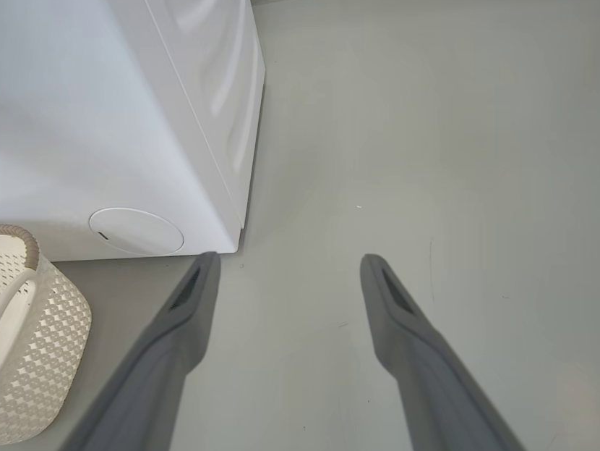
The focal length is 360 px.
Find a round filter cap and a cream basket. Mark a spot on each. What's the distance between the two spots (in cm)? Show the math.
Round filter cap: at (136, 231), depth ≈ 40.8 cm
Cream basket: at (48, 336), depth ≈ 35.5 cm
Gap across the image ≈ 12.5 cm
Depth gap = 40.8 - 35.5 = 5.3 cm
Straight-line distance = √(gap across the image² + depth gap²) = √(12.5² + 5.3²) = 13.6 cm
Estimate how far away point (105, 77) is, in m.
0.243
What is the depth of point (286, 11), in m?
0.820
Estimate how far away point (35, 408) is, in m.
0.344
